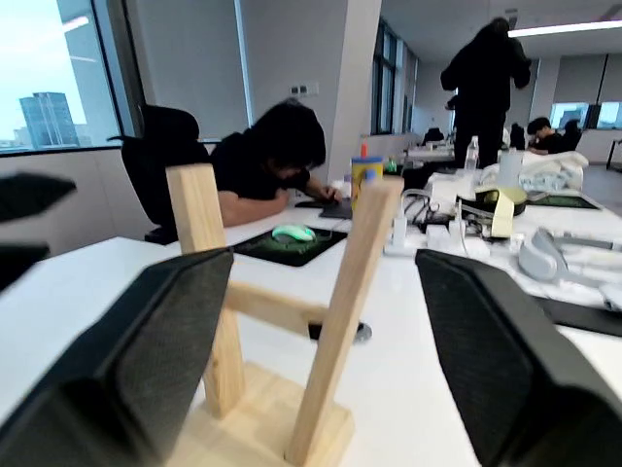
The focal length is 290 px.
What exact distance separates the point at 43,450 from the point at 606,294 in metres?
0.63

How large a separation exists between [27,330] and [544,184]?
1.72 m

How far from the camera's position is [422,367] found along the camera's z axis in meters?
0.35

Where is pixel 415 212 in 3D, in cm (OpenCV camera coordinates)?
(35.0, -12.1, 103.4)

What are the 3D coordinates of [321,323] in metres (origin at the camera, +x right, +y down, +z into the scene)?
(0.004, 0.057, 0.220)

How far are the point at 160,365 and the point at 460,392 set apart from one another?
0.232ft

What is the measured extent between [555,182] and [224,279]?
1636 millimetres

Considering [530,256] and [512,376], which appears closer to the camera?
[512,376]

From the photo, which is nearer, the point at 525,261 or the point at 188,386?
the point at 188,386

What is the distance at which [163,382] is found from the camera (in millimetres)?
64

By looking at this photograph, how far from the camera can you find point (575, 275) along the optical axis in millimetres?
510

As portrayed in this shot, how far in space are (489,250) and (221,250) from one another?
682mm

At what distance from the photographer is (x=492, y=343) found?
62 mm

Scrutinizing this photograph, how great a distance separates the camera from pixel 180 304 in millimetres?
70

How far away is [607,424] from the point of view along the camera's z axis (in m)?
0.04

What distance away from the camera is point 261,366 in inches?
12.75

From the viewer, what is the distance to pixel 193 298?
0.07 meters

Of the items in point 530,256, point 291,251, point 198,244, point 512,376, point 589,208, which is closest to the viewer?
point 512,376

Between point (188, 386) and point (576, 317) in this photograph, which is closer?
point (188, 386)

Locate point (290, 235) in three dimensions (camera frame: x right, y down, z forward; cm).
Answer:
(-6.9, -3.0, 80.1)

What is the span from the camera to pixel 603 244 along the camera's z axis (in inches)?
24.03

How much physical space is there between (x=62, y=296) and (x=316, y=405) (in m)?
0.56

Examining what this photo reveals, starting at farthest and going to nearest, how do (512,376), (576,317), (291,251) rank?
(291,251) > (576,317) > (512,376)
